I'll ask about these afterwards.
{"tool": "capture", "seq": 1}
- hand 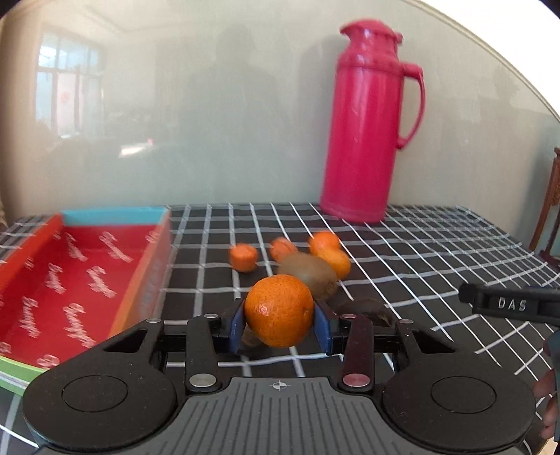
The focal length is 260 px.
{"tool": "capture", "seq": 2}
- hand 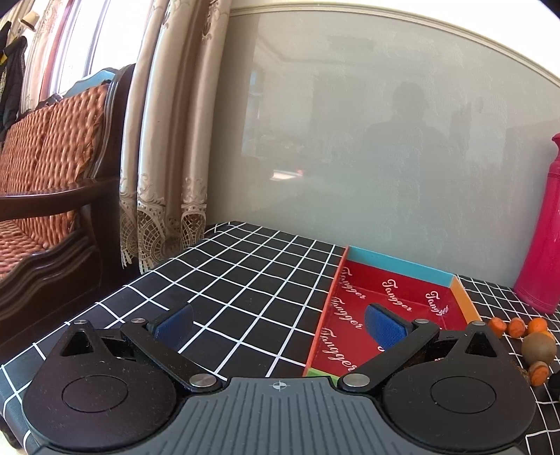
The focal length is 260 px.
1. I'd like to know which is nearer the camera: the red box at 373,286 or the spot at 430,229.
the red box at 373,286
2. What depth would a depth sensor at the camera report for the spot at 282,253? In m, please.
approx. 0.440 m
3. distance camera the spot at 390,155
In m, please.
approx. 0.477 m
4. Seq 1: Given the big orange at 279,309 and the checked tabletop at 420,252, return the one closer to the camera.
the big orange
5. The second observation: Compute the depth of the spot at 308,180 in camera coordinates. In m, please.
approx. 0.549 m
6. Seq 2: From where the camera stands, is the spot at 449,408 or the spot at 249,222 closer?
the spot at 449,408
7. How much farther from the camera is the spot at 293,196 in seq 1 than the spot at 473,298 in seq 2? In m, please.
0.173 m
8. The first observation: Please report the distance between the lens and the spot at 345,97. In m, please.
approx. 0.384 m
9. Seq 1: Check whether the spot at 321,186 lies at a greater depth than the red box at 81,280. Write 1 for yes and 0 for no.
1
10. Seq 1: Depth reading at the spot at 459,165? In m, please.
approx. 0.585 m
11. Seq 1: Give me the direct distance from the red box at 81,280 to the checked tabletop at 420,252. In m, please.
approx. 0.467 m
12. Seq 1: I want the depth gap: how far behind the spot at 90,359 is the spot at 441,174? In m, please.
approx. 0.529 m
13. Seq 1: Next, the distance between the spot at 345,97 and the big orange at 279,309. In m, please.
approx. 0.399 m
